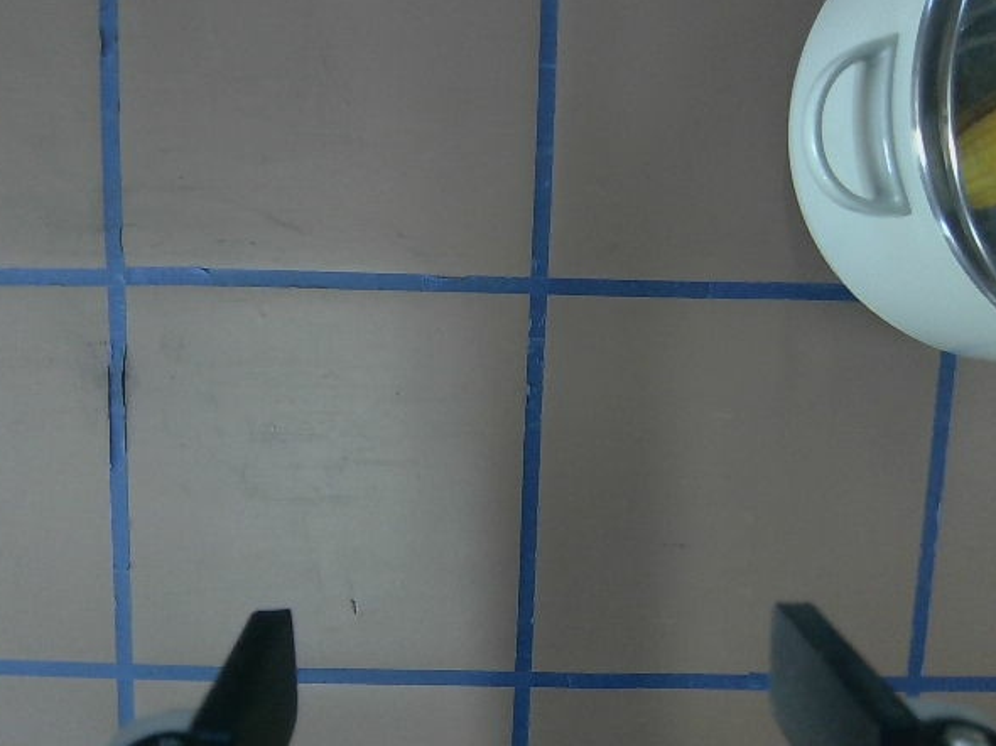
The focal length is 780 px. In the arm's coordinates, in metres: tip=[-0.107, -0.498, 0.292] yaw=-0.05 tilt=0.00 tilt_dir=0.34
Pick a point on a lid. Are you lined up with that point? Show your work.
Lid: at (958, 21)
Spot straight below the gripper: (485, 391)
Error right in the picture ≈ 0.182 m
Error up in the picture ≈ 0.165 m
Picture right, in the arm's axes = (cos(yaw), sin(yaw)) = (cos(-0.05), sin(-0.05)) = (0.999, -0.050)
Picture up, in the arm's axes = (-sin(yaw), cos(yaw)) = (0.050, 0.999)
Move = error right × picture right + error up × picture up = 0.182 × (0.999, -0.050) + 0.165 × (0.050, 0.999) = (0.190, 0.156) m
Target = tip + move = (-0.107, -0.498) + (0.190, 0.156) = (0.083, -0.342) m
Length of the move = √(0.190² + 0.156²) = 0.246 m
Lined up (within 0.02 m)? 0.246 ≥ 0.02, so no
